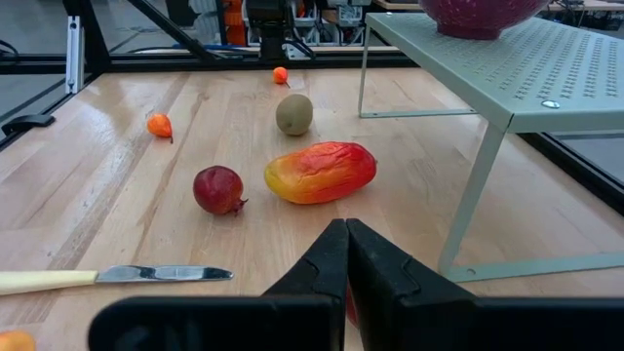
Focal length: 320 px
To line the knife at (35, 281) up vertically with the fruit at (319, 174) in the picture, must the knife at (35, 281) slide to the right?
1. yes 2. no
1
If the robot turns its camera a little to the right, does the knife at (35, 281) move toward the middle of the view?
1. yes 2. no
2
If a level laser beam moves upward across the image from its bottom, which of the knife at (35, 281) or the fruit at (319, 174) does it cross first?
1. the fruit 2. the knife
2
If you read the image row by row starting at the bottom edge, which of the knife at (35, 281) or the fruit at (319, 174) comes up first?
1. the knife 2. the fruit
1
